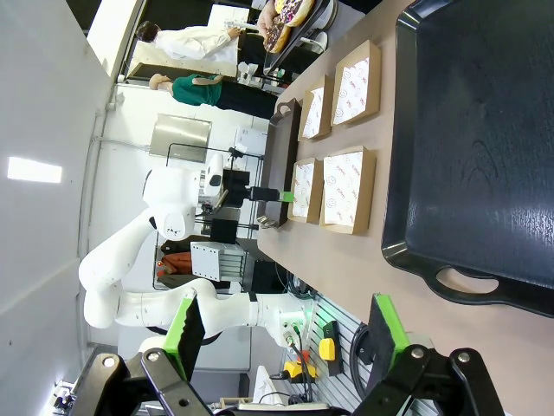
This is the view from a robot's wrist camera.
Prompt: Estimate the camera's range to point (448,42). Use metres.
Response: In this image, the depth of point (448,42) is roughly 0.33 m.

Prompt: Please tell me whether point (108,336) or point (80,156) is farther from the camera.
Response: Out of point (108,336) and point (80,156), the one further from the camera is point (108,336).

Prompt: depth from camera for point (413,198)
Use metres.
Response: The depth at point (413,198) is 0.39 m.

Prompt: Camera-to-point (34,192) range, in metres?
Response: From the lens, point (34,192) is about 2.22 m away.

Prompt: depth from camera for point (224,27)
Use metres.
Response: From the lens, point (224,27) is about 2.11 m away.

Prompt: Give the depth of point (182,52) relative to the camera. Use metres.
Response: The distance from the camera to point (182,52) comes out to 2.07 m.

Prompt: I'd like to know the distance between point (413,198) and point (34,192). Use metres.
Response: The direct distance between point (413,198) and point (34,192) works out to 3.00 m.

Prompt: Distance from point (448,42) to point (182,52), in metres?
Response: Measured in 3D, the distance from point (182,52) to point (448,42) is 2.21 m.

